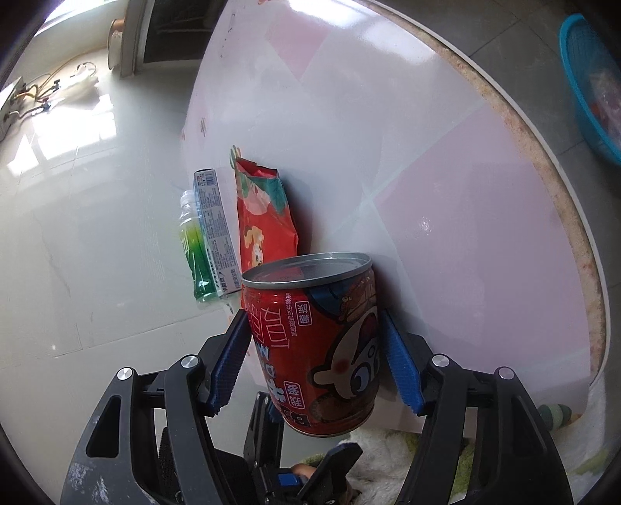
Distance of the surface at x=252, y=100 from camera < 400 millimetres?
yes
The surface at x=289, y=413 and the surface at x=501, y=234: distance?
approximately 125 millimetres
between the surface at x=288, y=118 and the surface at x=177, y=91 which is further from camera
the surface at x=177, y=91
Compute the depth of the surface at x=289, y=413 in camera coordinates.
approximately 100 millimetres
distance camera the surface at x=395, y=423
approximately 145 millimetres
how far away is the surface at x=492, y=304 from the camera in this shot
approximately 79 millimetres
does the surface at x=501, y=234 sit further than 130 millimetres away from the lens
no
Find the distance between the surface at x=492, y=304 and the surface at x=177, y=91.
approximately 1127 millimetres
